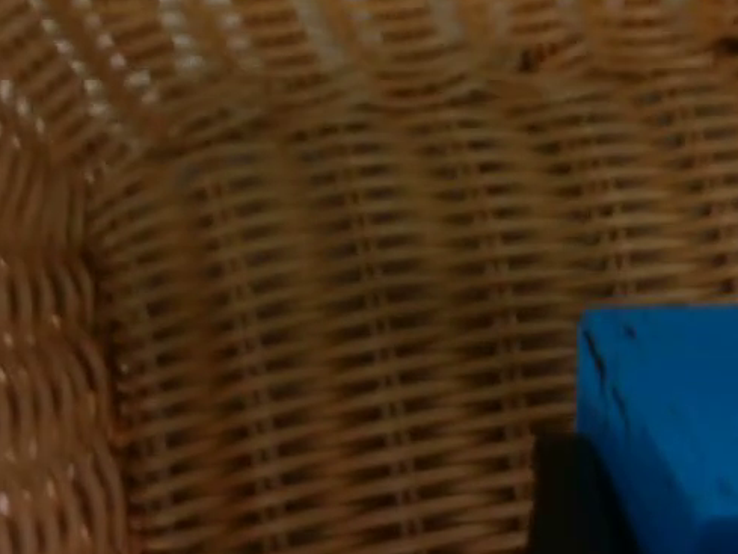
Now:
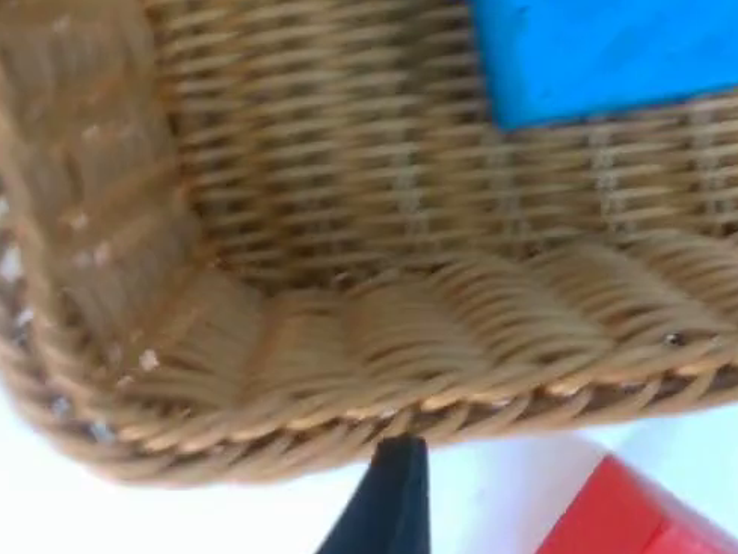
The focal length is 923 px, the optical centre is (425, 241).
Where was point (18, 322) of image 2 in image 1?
out of view
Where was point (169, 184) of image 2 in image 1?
out of view
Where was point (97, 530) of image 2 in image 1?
out of view
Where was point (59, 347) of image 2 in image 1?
out of view
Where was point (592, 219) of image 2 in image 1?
out of view
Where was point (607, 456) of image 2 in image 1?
out of view
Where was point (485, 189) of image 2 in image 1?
out of view
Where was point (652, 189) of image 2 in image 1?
out of view
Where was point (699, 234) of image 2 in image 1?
out of view
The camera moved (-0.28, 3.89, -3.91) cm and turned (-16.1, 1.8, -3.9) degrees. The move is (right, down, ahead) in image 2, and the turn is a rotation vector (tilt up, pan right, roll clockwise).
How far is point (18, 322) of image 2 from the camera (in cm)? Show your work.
Same point in image 1: out of view, so can't triangulate
Depth ≈ 16.7 cm
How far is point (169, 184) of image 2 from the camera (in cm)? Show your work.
Same point in image 1: out of view, so can't triangulate
Depth ≈ 21.9 cm
